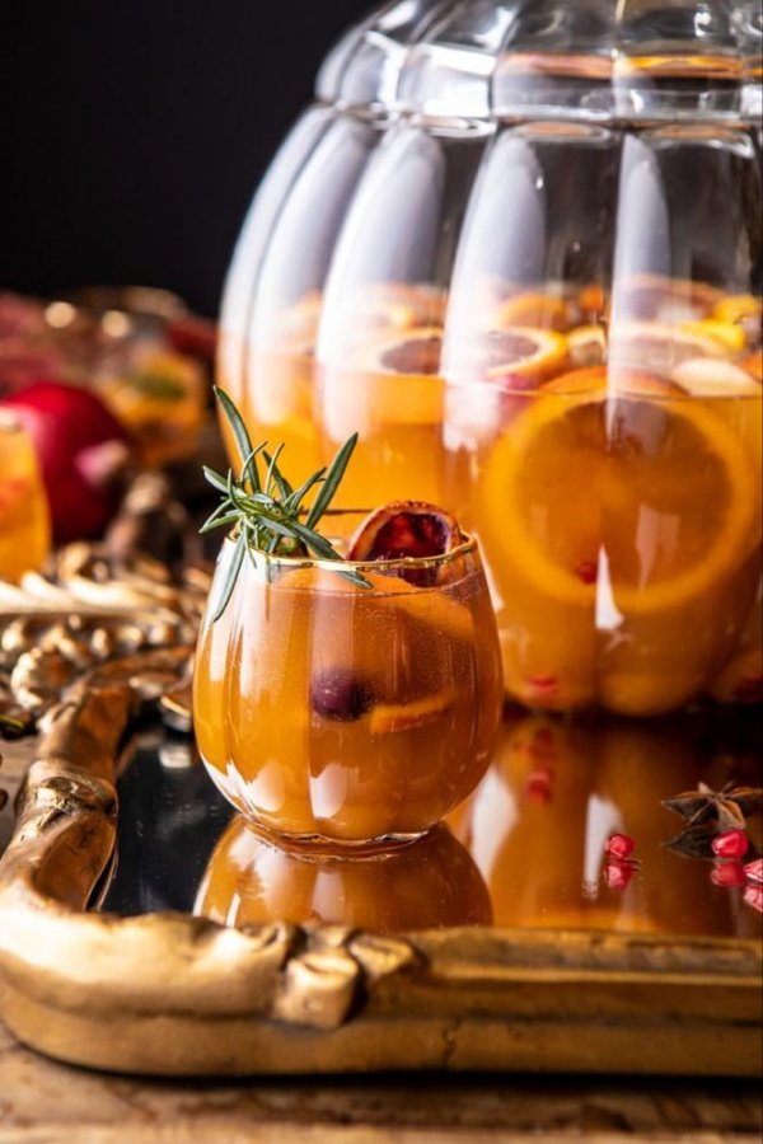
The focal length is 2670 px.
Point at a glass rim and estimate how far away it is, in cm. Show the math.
Position in the image: (363, 566)
Endpoints: (223, 543), (477, 553)
Span in the image = sqrt((477 - 223)^2 + (553 - 543)^2) = 254 px
True span: about 7.4 cm
Distance from the camera = focal length * true span / span in the image = 2670 * 7.4 / 254 = 77.8 cm
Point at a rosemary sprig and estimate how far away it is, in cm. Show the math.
Position in the image: (271, 506)
Endpoints: (215, 387), (363, 587)
Span in the image = sqrt((363 - 215)^2 + (587 - 387)^2) = 249 px
True span: about 7.3 cm
Distance from the camera = focal length * true span / span in the image = 2670 * 7.3 / 249 = 78.3 cm
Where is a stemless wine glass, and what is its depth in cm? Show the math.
Position in the image: (349, 692)
Endpoints: (199, 742), (496, 641)
Span in the image = sqrt((496 - 199)^2 + (742 - 641)^2) = 314 px
True span: about 9.2 cm
Distance from the camera = focal length * true span / span in the image = 2670 * 9.2 / 314 = 78.2 cm
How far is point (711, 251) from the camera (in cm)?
88.5
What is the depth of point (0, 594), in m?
1.041
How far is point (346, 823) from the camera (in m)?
0.783
